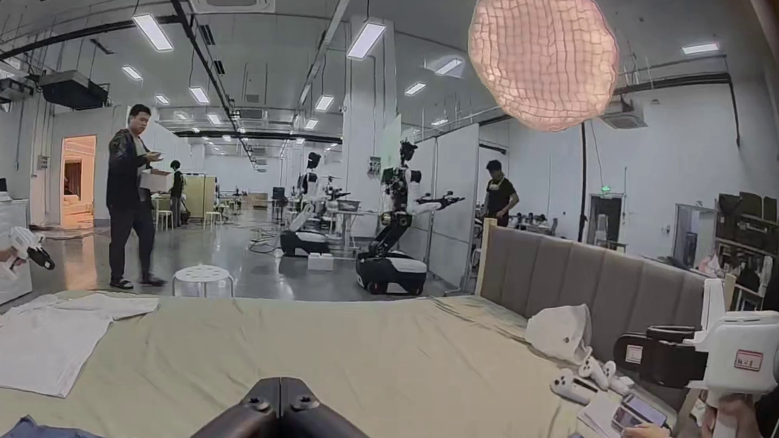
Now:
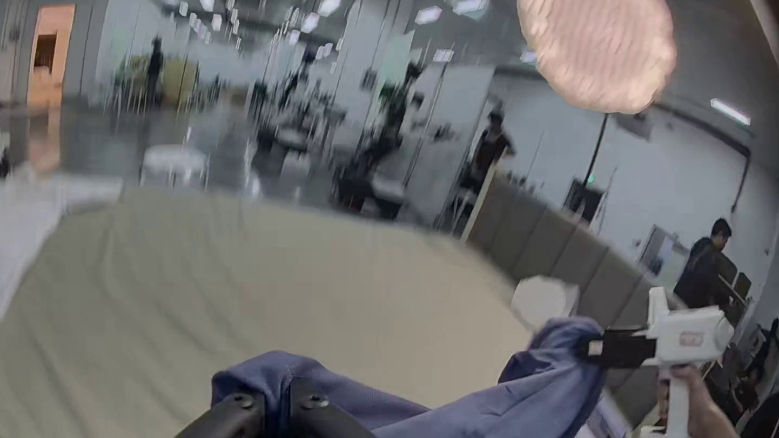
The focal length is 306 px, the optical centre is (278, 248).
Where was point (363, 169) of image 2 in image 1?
[382, 253]
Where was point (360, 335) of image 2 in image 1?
[365, 393]
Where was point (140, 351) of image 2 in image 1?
[178, 417]
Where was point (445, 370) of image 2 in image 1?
[450, 410]
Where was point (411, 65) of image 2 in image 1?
[405, 143]
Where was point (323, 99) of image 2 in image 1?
[336, 194]
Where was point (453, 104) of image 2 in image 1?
[451, 167]
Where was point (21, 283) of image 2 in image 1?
[80, 372]
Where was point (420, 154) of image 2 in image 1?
[434, 225]
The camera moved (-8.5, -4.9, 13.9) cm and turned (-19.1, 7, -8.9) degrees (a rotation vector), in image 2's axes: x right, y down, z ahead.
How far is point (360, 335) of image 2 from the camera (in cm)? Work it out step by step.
Same point in image 1: (365, 393)
Lens distortion: too large to triangulate
Depth ≈ 57.7 cm
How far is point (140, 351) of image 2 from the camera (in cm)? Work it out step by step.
Same point in image 1: (178, 417)
Lens distortion: too large to triangulate
Depth ≈ 41.7 cm
